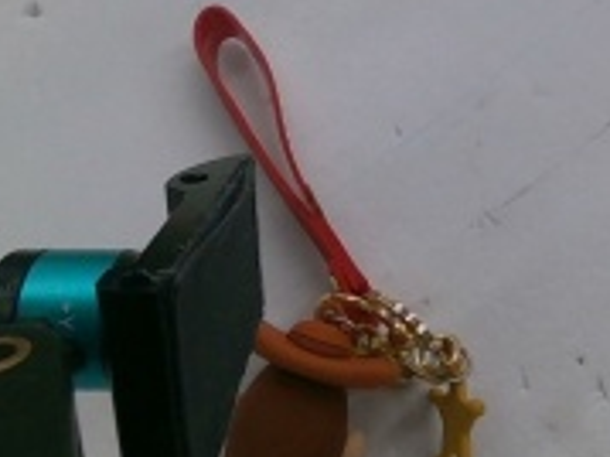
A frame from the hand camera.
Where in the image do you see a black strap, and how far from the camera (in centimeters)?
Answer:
This photo doesn't show any black strap.
